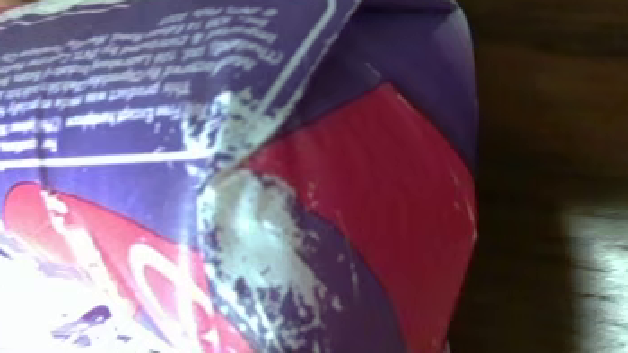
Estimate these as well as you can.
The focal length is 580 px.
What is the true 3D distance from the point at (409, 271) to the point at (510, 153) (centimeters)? 3.3
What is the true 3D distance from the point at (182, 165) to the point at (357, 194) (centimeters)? 1.9
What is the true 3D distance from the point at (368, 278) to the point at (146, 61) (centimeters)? 3.7
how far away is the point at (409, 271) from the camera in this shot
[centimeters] 6.5
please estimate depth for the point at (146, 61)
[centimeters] 7.0
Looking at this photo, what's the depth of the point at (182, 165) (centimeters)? 6.2
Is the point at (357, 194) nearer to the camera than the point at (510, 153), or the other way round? point at (357, 194)
